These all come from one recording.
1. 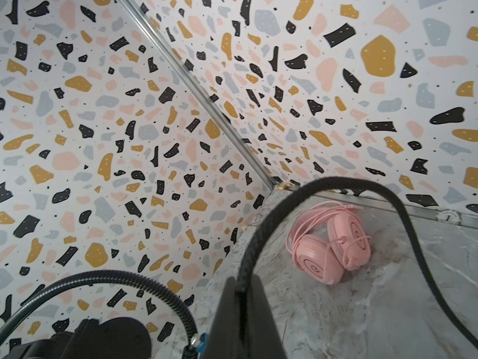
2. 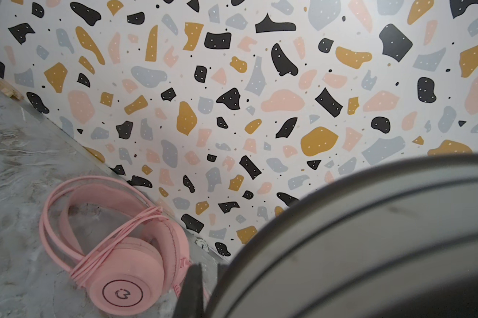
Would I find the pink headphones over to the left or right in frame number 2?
left
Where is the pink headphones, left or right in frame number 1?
right
